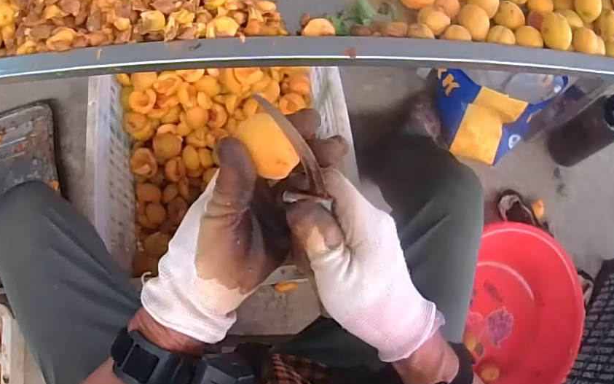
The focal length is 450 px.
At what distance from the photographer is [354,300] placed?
0.867 ft

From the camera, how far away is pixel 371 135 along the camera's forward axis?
930 millimetres

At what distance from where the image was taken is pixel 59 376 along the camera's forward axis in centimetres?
37.8

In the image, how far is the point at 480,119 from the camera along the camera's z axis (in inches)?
34.00

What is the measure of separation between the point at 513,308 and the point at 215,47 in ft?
2.749

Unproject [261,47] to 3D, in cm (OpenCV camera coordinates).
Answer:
(-4.3, -14.3, 42.7)

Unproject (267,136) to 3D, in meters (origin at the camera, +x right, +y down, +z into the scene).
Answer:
(-0.022, -0.031, 0.251)

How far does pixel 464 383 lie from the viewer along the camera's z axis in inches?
11.37

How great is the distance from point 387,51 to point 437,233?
0.191m

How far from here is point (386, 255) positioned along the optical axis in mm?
268

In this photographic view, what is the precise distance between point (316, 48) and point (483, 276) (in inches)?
26.97

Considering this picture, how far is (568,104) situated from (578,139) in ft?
0.721

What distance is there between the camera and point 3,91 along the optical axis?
2.769 ft

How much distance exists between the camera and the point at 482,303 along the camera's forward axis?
2.951 ft

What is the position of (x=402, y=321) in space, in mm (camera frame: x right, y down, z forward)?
(63, 82, 272)

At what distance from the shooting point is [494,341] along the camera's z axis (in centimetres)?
87.3
